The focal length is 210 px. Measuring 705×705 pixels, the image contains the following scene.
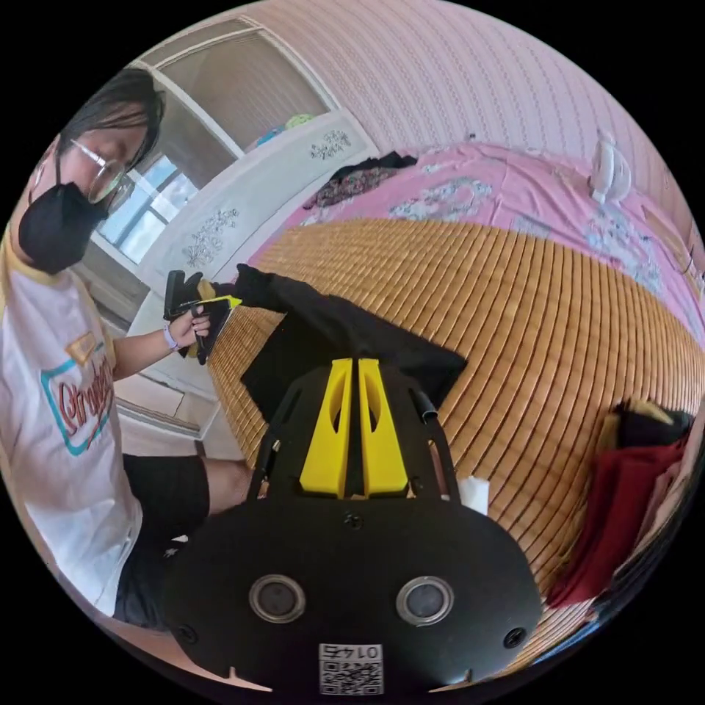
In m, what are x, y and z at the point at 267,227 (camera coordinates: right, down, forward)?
(-0.641, -0.978, 1.268)

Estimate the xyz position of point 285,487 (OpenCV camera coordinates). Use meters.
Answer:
(-0.021, 0.040, 0.055)

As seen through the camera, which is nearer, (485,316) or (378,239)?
(485,316)

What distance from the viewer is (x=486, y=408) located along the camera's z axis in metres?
0.304

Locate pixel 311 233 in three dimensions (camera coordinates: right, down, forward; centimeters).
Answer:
(-23.3, -69.4, 99.9)

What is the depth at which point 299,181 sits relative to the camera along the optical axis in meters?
1.229

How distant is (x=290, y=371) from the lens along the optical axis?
55.4 cm

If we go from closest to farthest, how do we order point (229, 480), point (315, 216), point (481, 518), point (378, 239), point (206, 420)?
point (481, 518), point (229, 480), point (378, 239), point (315, 216), point (206, 420)

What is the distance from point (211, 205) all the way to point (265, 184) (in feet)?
1.375

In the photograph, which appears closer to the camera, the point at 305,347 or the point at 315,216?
the point at 305,347

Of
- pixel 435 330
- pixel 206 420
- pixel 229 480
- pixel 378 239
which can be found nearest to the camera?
pixel 435 330

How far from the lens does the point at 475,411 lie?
0.312 meters

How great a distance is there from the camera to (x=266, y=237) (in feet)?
4.255

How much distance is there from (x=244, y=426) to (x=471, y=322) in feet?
2.197

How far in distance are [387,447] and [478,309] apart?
0.436 meters

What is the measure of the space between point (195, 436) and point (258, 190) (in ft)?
7.255

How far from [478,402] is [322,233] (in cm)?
101.5

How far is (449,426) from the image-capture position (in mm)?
322

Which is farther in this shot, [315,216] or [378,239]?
[315,216]

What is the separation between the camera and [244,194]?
105.8 cm

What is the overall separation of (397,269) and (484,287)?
25.4cm

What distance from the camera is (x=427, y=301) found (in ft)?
1.527

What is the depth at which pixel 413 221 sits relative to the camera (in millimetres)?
646
